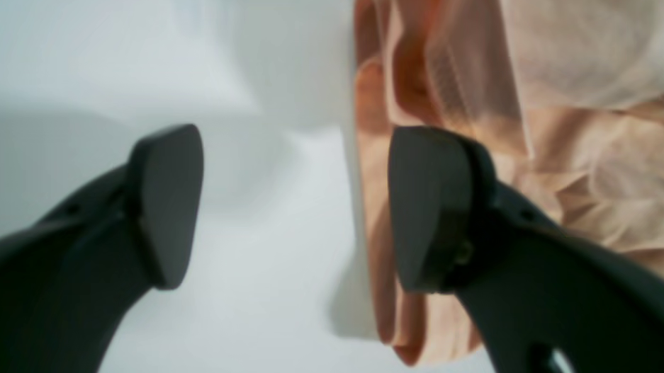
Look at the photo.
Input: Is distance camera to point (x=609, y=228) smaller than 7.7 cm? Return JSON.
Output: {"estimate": false}
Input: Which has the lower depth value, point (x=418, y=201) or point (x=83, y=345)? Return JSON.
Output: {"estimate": "point (x=83, y=345)"}
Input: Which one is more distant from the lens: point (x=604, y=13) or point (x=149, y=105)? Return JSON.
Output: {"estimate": "point (x=149, y=105)"}
